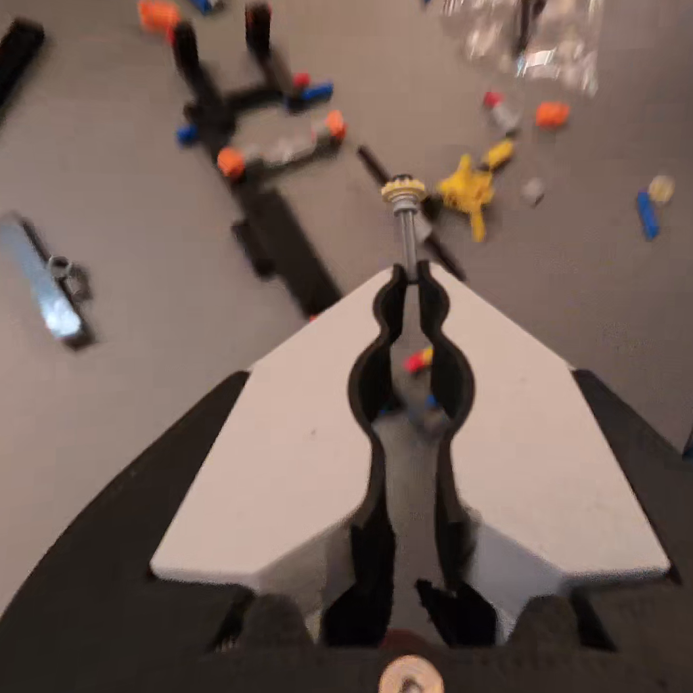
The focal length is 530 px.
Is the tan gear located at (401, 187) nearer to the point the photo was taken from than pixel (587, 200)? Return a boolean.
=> True
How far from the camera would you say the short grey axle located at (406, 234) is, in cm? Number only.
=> 14.4
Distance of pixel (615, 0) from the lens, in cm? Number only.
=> 28.8
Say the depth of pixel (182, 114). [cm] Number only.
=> 23.0
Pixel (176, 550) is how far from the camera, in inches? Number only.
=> 2.8
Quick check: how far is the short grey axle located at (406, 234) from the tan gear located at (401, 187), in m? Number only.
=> 0.013
